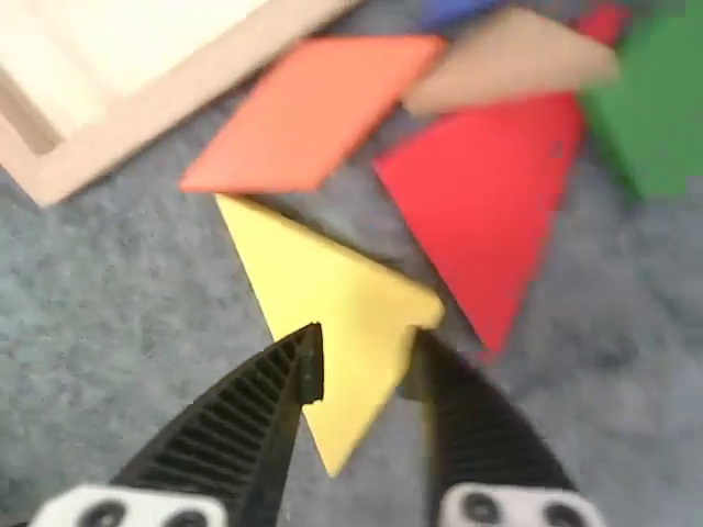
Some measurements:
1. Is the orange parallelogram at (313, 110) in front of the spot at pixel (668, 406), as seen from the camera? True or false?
true
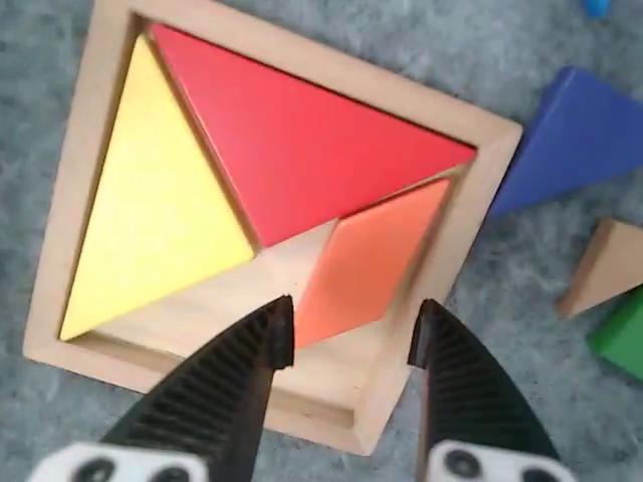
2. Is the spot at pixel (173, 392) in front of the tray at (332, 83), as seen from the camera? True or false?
true
